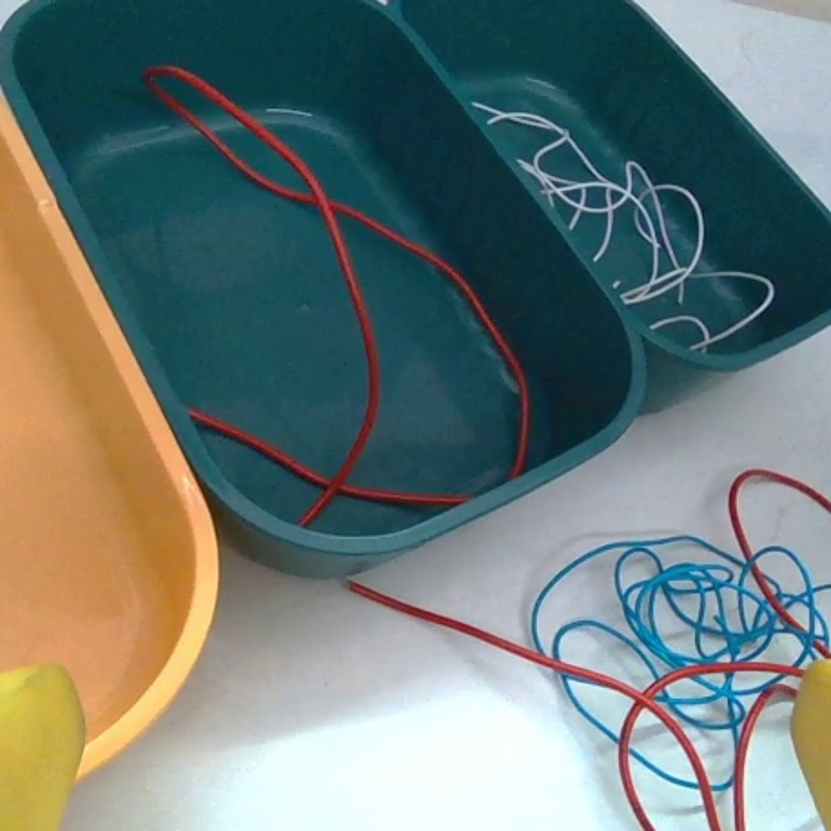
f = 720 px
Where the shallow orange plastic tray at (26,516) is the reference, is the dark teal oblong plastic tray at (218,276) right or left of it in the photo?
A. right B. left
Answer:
A
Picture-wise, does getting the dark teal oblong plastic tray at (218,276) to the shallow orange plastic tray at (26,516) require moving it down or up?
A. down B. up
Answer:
A
